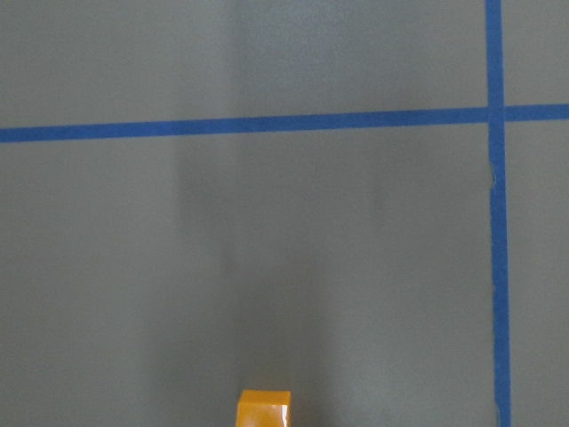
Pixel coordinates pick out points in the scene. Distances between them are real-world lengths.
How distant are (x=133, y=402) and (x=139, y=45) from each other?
24.0cm

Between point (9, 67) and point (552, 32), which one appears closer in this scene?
point (552, 32)

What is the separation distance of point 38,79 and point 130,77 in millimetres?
65

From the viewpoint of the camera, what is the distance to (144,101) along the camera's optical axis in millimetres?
277

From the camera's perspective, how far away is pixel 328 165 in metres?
0.269

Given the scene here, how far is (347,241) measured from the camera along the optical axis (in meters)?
0.268

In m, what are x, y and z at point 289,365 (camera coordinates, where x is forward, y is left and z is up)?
(0.270, -0.002, -0.100)

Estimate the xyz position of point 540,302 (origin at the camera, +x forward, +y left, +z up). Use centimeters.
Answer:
(26.0, -16.2, -5.8)

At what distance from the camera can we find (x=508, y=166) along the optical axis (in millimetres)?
262

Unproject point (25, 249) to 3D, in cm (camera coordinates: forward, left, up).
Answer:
(28.1, 17.9, -2.6)

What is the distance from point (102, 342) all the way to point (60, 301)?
4.1 cm

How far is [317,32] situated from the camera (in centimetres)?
27.0

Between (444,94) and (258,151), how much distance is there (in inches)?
4.96

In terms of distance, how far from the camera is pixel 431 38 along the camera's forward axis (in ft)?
0.871

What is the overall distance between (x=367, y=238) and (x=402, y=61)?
0.117m

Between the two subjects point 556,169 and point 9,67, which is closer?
point 556,169

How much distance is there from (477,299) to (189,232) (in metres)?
0.192

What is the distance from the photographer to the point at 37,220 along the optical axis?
28.1cm

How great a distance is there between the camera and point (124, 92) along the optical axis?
10.94 inches

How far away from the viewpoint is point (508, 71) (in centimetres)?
26.2

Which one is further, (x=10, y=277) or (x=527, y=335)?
(x=10, y=277)
